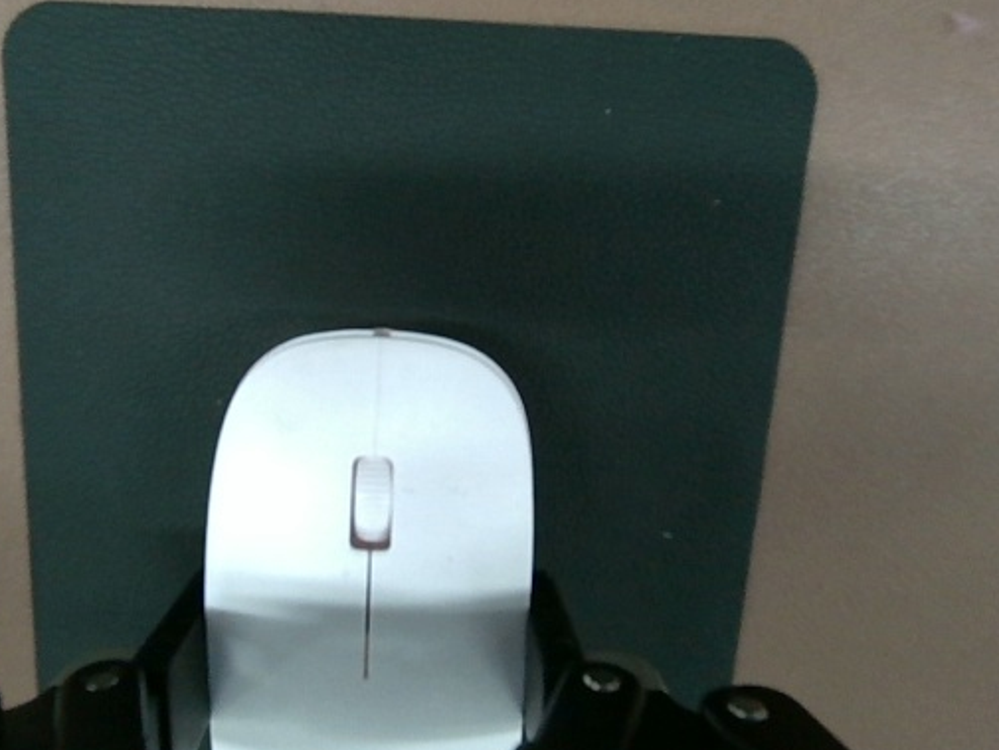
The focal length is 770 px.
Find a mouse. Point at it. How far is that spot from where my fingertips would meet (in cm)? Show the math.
Where the fingertips would meet: at (371, 634), depth ≈ 16.4 cm
Mouse: at (366, 562), depth ≈ 13.7 cm
Forward = object depth - fingertip depth = 13.7 - 16.4 = -2.7 cm
Right of the fingertips ≈ 0.1 cm
Down from the fingertips ≈ -2.3 cm
Total distance = √(forward² + right² + down²) = √((-2.7)² + 0.1² + (-2.3)²) = 3.5 cm
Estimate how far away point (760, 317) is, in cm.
16.6
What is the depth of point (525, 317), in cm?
16.5
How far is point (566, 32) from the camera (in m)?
0.154
